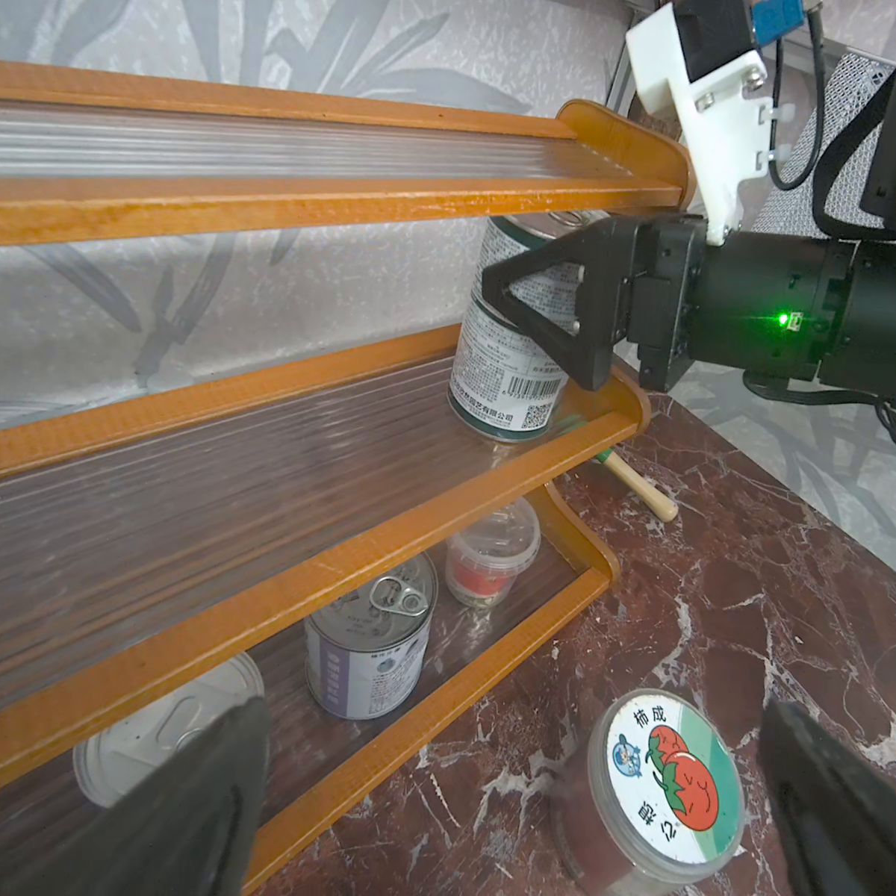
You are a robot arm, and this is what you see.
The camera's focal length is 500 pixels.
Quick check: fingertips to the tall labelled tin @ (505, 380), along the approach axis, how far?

8.0 inches

